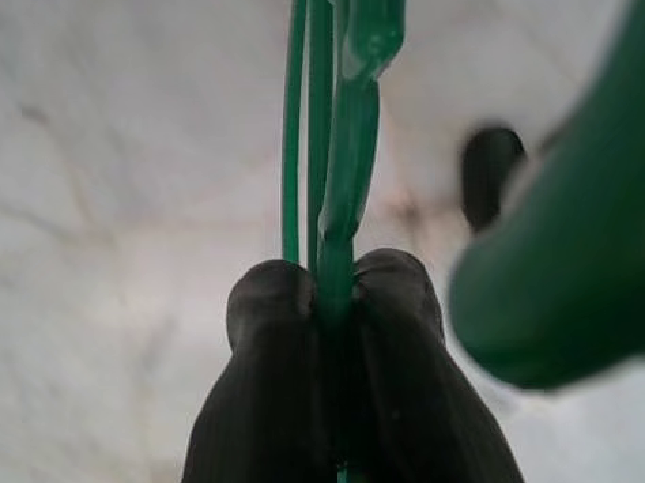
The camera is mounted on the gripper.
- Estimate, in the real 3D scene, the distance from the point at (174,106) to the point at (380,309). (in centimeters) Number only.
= 56.6
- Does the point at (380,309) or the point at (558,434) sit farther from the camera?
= point at (558,434)
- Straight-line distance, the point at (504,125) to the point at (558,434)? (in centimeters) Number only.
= 37.9
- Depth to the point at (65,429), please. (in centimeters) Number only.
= 73.5
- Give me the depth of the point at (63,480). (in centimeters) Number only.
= 75.8
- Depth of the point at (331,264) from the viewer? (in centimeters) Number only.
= 8.1
